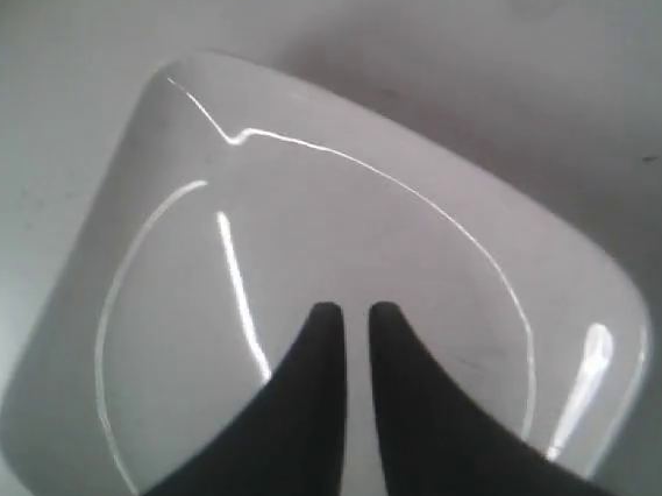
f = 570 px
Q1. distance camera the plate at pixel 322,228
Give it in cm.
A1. 25.9

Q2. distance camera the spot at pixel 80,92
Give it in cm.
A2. 32.4

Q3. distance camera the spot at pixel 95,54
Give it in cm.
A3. 32.2

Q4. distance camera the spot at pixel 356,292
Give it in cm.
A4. 25.0

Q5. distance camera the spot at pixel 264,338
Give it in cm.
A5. 26.7

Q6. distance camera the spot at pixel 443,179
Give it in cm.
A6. 23.7

